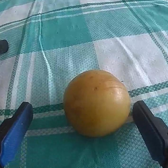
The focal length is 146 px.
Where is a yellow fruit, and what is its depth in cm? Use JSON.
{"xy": [97, 103], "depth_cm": 8.4}
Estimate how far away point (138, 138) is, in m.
0.098
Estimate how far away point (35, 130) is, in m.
0.113
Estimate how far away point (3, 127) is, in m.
0.073
